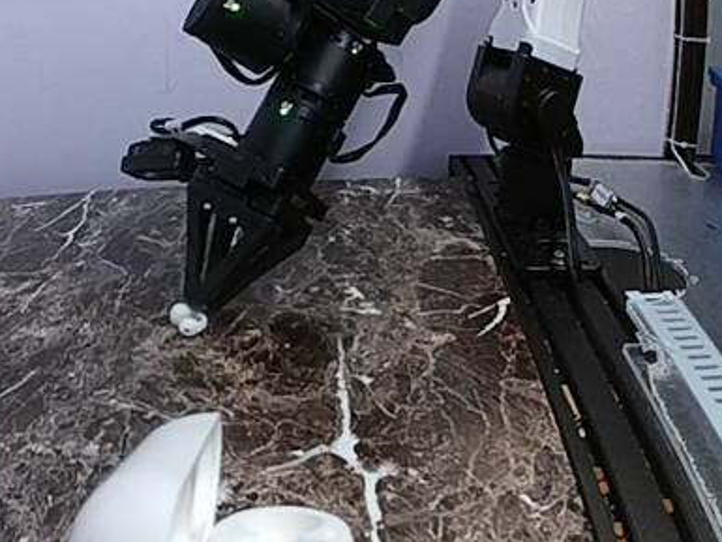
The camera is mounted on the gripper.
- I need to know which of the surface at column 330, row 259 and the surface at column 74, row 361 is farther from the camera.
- the surface at column 330, row 259
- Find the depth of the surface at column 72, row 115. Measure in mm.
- about 723 mm
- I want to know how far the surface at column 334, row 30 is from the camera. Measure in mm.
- about 394 mm
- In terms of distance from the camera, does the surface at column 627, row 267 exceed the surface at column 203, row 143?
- yes
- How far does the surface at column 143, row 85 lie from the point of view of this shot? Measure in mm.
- about 708 mm
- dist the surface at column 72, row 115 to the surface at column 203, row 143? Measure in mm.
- about 441 mm
